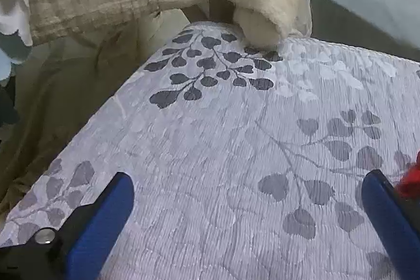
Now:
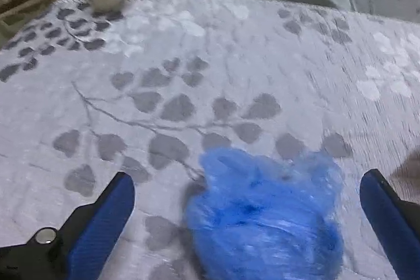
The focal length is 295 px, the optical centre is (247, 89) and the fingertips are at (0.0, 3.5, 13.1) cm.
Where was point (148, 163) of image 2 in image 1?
[358, 207]
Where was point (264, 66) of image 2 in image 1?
out of view
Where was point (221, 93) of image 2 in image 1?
[397, 147]
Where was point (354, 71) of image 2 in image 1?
out of view
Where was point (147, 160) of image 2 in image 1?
[357, 205]
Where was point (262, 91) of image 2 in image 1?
out of view
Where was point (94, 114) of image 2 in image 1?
[293, 159]
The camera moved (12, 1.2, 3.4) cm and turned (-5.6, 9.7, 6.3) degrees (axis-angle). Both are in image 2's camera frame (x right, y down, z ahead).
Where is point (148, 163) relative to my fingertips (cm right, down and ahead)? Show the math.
Same point in image 1: (358, 207)
Lens distortion: too large to triangulate
Depth ≈ 17.9 cm
Right of the camera ≈ -6.4 cm
Down from the camera ≈ 4.7 cm
Offset = (right, down, depth) - fingertips = (-6.4, 4.7, 17.9) - (0.0, 3.5, 13.1) = (-6.4, 1.2, 4.8) cm
Would the fingertips close on that exact spot? no
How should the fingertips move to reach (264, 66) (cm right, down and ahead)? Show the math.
Same point in image 1: out of view, so can't triangulate
Depth ≈ 26.3 cm
Right of the camera = (x - centre x) · depth / focal length = (264 - 247) · 26.3 / 295 = 1.5 cm
Down from the camera = (y - centre y) · depth / focal length = (66 - 89) · 26.3 / 295 = -2.1 cm
Offset = (right, down, depth) - fingertips = (1.5, -2.1, 26.3) - (0.0, 3.5, 13.1) = (1.5, -5.6, 13.2) cm
Would the fingertips close on that exact spot? no
